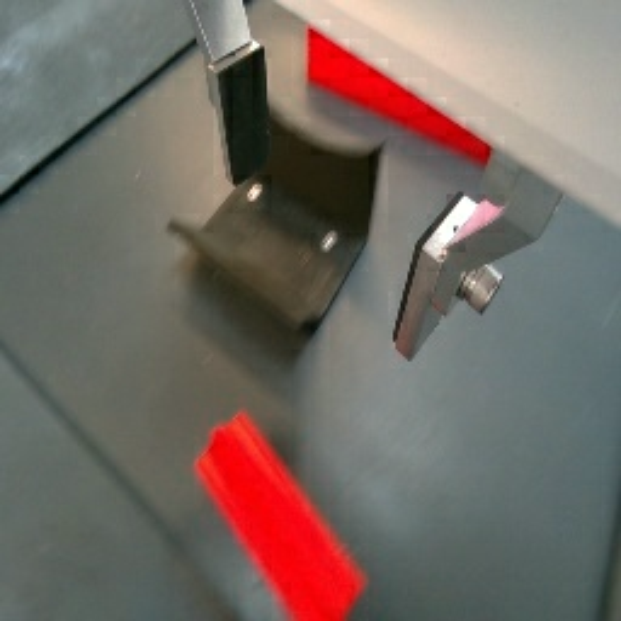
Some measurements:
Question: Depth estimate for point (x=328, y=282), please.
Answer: Approx. 29.3cm.

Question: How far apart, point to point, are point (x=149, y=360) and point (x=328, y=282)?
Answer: Approx. 14.0cm.

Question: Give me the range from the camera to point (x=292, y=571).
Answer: Approx. 19.4cm.

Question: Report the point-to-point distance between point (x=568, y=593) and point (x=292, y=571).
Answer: Approx. 15.6cm.

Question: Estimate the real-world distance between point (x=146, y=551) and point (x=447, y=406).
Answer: Approx. 19.7cm.

